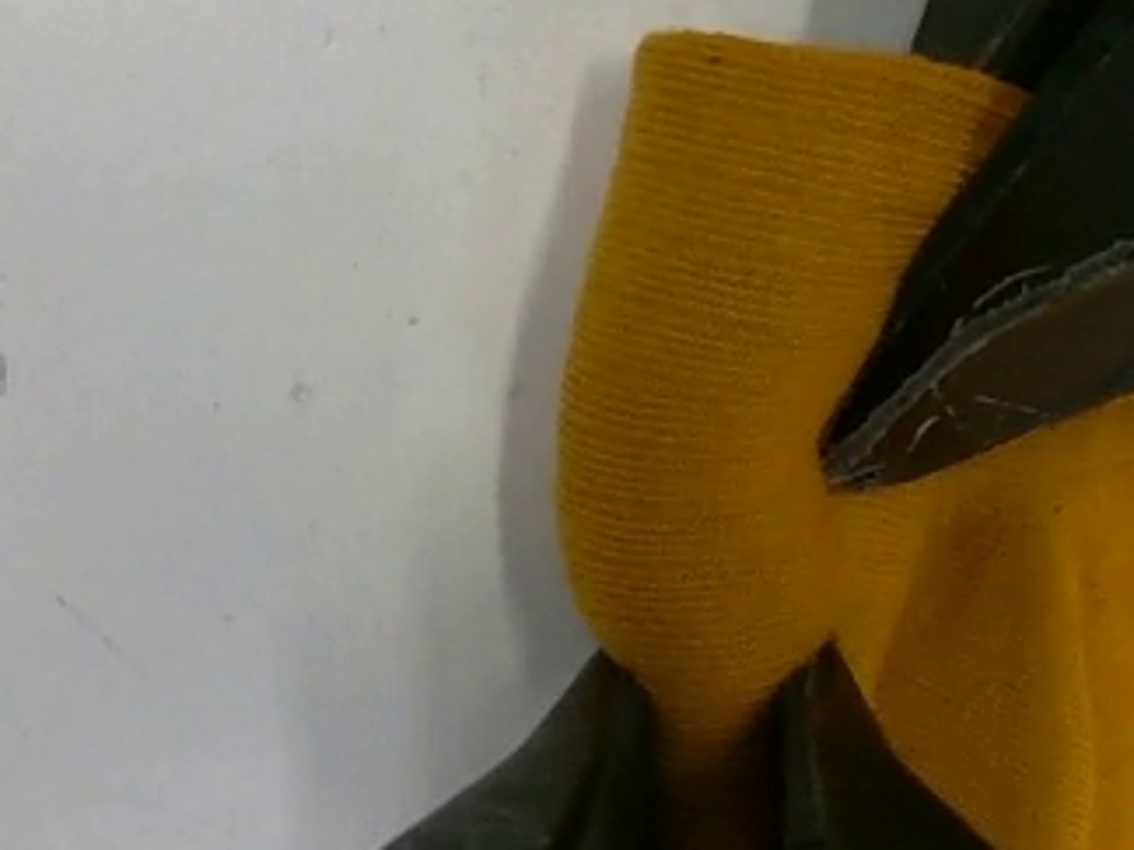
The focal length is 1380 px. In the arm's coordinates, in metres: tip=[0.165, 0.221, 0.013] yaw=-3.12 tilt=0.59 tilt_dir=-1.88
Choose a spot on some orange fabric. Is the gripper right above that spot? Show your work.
Orange fabric: at (1079, 613)
Going straight down, the gripper lands at: (721, 663)
Offset right in the picture ≈ 0.042 m
Offset up in the picture ≈ 0.001 m
Picture right, in the arm's axes = (cos(yaw), sin(yaw)) = (cos(-3.12), sin(-3.12)) = (-1.000, -0.022)
Picture up, in the arm's axes = (-sin(yaw), cos(yaw)) = (0.022, -1.000)
Move = offset right × picture right + offset up × picture up = 0.042 × (-1.000, -0.022) + 0.001 × (0.022, -1.000) = (-0.042, -0.002) m
Target = tip + move = (0.165, 0.221) + (-0.042, -0.002) = (0.123, 0.219) m
Length of the move = √((-0.042)² + (-0.002)²) = 0.042 m
Lined up (within 0.02 m)? 0.042 ≥ 0.02, so no
